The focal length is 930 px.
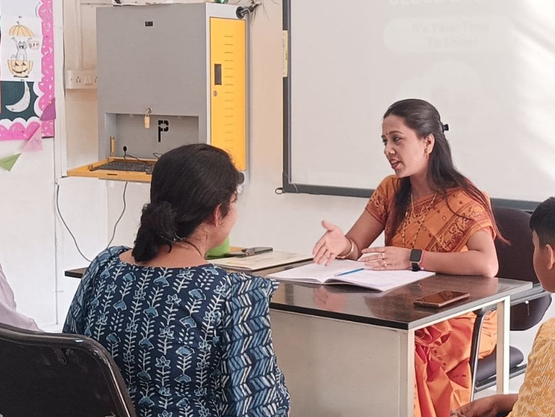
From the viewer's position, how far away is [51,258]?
4.75 metres

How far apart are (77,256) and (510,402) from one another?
325 cm

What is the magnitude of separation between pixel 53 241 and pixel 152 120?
33.3 inches

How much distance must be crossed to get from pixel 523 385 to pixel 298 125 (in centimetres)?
262

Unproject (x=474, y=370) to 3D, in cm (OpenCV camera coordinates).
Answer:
(54, 44, 258)

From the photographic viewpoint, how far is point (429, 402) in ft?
7.85

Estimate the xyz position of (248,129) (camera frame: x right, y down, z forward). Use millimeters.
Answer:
(-140, -386, 4498)

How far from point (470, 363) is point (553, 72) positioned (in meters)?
1.51

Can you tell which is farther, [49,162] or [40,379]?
[49,162]

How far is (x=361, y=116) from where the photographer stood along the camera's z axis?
4.10 m

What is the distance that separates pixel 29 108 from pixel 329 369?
110 inches

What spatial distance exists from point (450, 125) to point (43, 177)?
2.06 m

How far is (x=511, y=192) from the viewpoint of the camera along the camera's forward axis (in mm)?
3767

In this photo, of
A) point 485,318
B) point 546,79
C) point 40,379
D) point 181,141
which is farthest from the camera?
point 181,141

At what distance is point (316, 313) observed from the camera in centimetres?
212

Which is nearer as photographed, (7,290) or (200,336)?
(200,336)

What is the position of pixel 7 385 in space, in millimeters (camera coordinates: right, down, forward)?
(-519, 340, 1784)

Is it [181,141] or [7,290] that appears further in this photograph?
[181,141]

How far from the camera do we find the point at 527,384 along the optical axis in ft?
5.76

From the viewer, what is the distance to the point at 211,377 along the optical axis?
1765mm

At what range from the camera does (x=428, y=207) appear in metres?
2.85

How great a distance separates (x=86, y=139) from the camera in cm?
489

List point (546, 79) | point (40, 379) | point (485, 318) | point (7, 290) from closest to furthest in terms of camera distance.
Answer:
1. point (40, 379)
2. point (7, 290)
3. point (485, 318)
4. point (546, 79)
